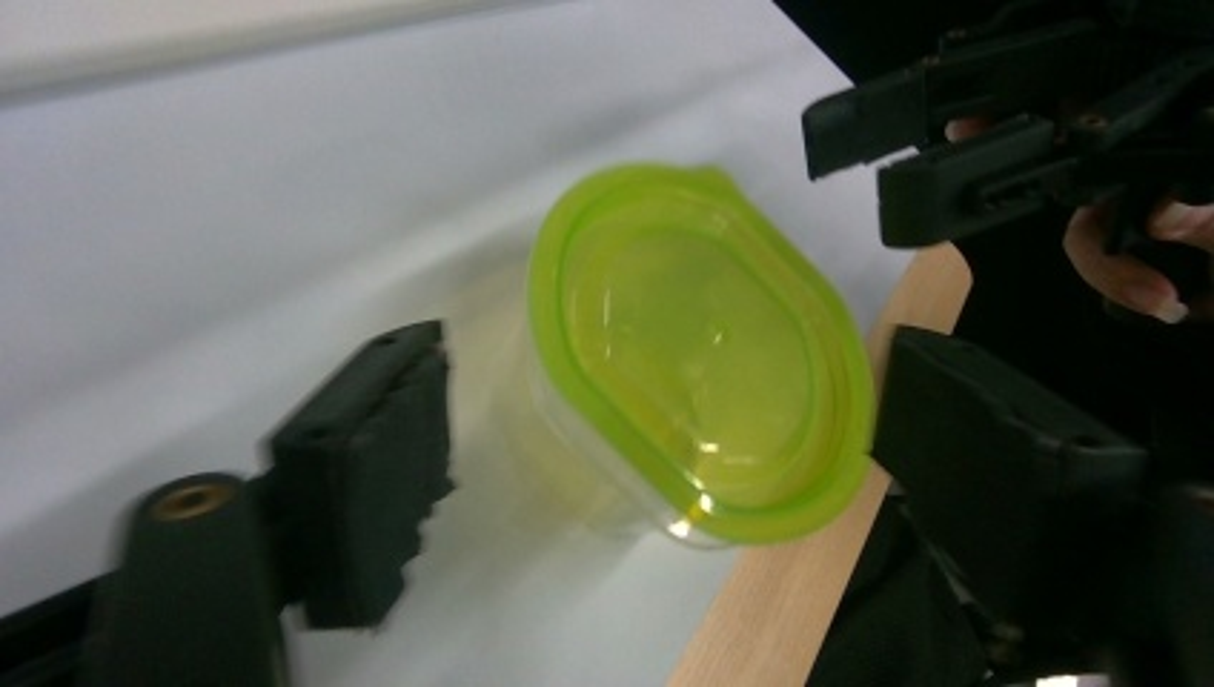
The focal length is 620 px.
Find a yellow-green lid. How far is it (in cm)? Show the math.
Pixel: (702, 350)
Edges: (561, 199), (848, 499)
Span in the image = sqrt((848 - 561)**2 + (499 - 199)**2) = 415 px
Physical span ~ 10.0 cm
Distance = focal length * physical span / span in the image = 620 * 10.0 / 415 = 14.9 cm
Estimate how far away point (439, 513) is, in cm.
16.1
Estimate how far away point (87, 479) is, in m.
0.128
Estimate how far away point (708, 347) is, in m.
0.155
